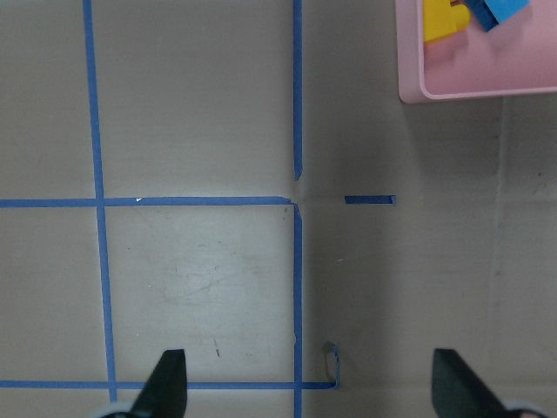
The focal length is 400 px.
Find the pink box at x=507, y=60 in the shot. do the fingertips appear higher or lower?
lower
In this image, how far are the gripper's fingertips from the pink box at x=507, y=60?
44.9cm
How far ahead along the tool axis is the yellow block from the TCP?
29.3cm
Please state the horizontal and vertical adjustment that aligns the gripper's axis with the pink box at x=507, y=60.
24.4cm right, 19.3cm up
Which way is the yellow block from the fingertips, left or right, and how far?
15.9cm right
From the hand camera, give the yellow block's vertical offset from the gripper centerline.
22.7cm up
